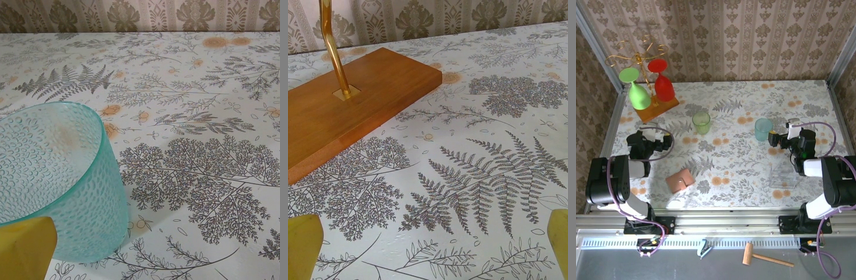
Quick one: depth of the teal cup at (48, 181)? Report lengths in inches. Return JSON.

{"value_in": 6.5}

How much lateral travel brings the tool tip in line with the teal cup at (48, 181)? Report lengths in inches. Return JSON. Count right as positive.

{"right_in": -3.4}

